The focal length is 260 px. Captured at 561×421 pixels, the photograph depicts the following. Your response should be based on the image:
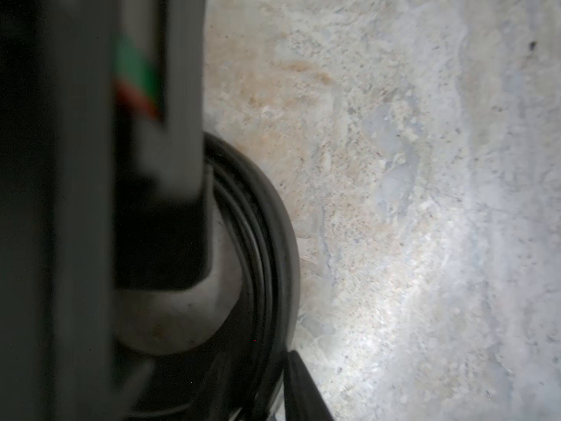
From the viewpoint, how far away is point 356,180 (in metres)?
0.118

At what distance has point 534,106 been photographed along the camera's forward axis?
114mm

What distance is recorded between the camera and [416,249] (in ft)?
0.387

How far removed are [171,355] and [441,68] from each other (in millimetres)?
174

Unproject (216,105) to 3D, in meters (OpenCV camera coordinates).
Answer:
(-0.031, -0.046, 0.119)

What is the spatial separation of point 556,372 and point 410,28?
150mm

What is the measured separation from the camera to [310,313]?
0.395 ft

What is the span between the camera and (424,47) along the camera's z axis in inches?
4.52

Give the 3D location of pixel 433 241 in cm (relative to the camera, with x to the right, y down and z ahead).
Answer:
(6.6, 1.3, 11.7)

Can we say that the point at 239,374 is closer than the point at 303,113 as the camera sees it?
Yes

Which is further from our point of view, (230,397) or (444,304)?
(444,304)

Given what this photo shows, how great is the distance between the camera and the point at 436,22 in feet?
0.375

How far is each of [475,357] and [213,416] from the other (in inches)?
4.63

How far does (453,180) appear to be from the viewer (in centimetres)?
11.6

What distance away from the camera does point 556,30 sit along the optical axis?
11.3cm

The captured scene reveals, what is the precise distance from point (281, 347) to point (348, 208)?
6.1 centimetres
